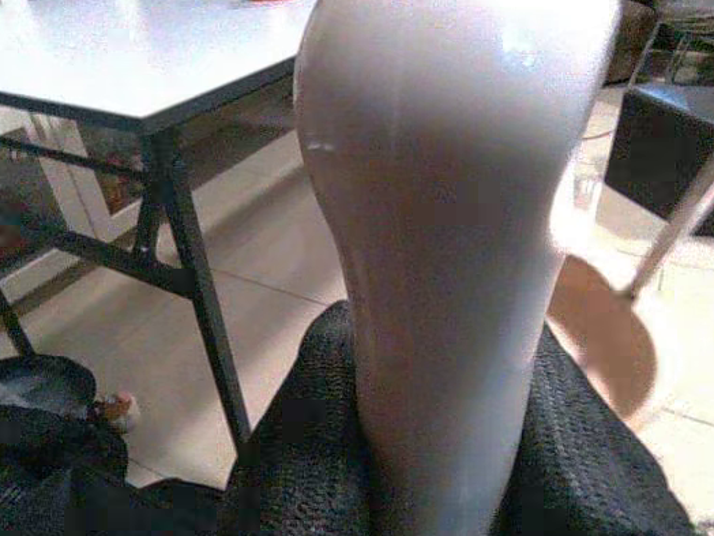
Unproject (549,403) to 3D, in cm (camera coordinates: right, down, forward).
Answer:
(2.2, 1.6, 6.3)

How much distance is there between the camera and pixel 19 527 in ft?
2.092

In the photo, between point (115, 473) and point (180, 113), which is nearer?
point (180, 113)

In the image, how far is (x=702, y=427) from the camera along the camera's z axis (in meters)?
0.906

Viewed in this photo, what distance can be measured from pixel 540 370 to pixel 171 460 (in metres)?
0.963

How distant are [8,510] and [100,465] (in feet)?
0.501

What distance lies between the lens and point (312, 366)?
0.222 feet

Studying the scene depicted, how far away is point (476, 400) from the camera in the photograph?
0.182 ft

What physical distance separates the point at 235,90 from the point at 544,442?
1.649ft

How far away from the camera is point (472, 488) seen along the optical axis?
0.061 m

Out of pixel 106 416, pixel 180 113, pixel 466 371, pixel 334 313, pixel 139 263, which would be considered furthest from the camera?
pixel 106 416

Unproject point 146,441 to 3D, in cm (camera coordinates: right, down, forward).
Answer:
(-36.3, 30.0, 95.6)

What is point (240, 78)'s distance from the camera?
51.2 cm

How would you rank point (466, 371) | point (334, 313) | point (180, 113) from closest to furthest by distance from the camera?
point (466, 371) → point (334, 313) → point (180, 113)

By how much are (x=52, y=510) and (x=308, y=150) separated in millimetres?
754

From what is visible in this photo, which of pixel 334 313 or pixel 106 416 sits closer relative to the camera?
pixel 334 313

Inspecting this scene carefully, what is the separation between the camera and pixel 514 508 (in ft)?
0.206

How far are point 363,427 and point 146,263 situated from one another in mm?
625

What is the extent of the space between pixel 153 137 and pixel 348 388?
0.449m

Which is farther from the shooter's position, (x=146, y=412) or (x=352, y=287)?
(x=146, y=412)

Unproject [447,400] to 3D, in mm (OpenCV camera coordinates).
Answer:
(9, 13, 55)

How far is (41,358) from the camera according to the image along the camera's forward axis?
3.081ft

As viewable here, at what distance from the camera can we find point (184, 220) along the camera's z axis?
0.538 metres
